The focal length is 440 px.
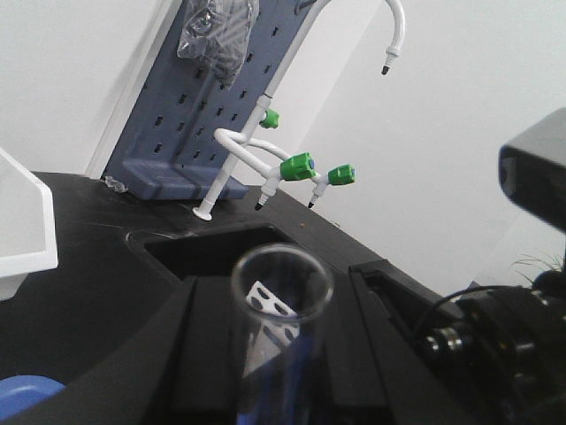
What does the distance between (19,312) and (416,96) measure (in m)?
1.267

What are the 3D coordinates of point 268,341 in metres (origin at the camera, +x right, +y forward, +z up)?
(0.000, 0.089, -0.030)

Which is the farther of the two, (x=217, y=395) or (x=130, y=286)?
(x=130, y=286)

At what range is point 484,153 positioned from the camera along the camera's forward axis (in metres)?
1.315

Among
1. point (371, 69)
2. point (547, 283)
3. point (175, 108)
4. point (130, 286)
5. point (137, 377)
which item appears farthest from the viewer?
point (371, 69)

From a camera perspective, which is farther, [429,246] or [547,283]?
[429,246]

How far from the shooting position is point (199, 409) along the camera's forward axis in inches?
2.90

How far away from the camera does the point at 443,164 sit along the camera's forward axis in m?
1.362

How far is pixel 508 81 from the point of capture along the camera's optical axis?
4.186 feet

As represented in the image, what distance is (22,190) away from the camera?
1.416ft

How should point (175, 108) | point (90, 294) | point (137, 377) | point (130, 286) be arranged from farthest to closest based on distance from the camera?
1. point (175, 108)
2. point (130, 286)
3. point (90, 294)
4. point (137, 377)

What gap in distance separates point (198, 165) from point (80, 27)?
1.465ft

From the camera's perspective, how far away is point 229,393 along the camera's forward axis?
0.077 meters

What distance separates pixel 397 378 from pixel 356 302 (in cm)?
2.2

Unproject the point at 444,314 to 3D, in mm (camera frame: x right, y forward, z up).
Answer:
(57, 144, -39)

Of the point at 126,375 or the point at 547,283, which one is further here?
the point at 547,283

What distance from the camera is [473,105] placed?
51.89 inches

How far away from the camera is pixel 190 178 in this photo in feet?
3.086

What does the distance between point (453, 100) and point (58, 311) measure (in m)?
1.253

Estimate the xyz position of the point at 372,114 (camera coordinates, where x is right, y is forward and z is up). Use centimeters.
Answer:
(34.1, 144.5, 26.8)

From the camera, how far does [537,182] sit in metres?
0.127

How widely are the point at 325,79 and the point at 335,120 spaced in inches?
5.93

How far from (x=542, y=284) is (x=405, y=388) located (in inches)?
4.51
